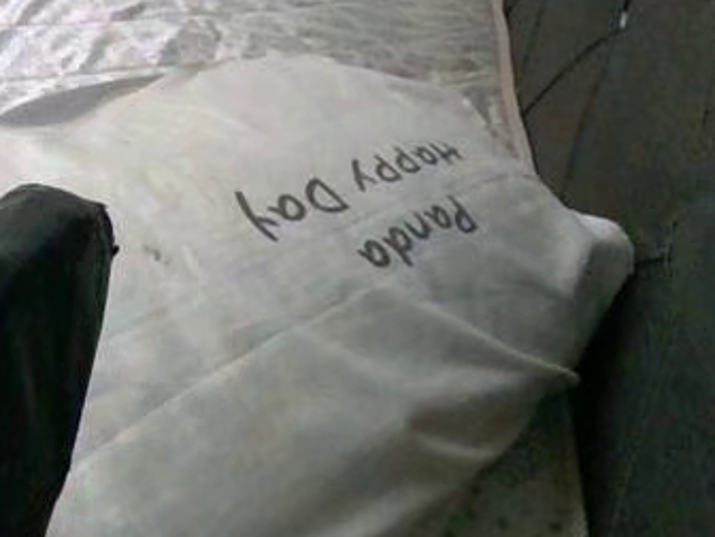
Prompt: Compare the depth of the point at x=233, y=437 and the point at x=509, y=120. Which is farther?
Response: point at x=509, y=120

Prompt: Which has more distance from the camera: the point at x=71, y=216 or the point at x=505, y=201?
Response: point at x=505, y=201

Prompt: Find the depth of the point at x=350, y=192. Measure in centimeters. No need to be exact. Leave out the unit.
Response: 41

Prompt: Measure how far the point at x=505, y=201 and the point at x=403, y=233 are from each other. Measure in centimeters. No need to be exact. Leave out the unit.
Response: 9

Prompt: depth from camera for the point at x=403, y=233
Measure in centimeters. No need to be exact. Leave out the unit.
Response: 41

